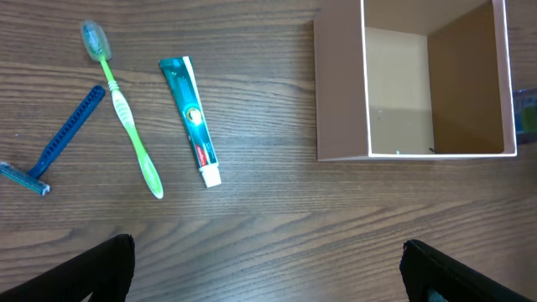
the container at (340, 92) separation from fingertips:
21.8 centimeters.
